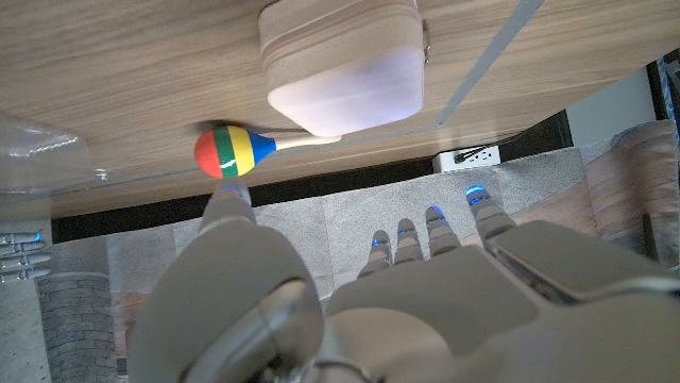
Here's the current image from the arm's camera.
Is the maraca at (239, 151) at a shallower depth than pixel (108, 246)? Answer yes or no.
Yes

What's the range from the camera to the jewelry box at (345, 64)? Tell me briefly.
Seen from the camera, the jewelry box at (345, 64) lies at a depth of 0.13 m.

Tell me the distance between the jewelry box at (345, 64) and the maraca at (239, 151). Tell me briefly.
The distance from the jewelry box at (345, 64) to the maraca at (239, 151) is 0.18 m.

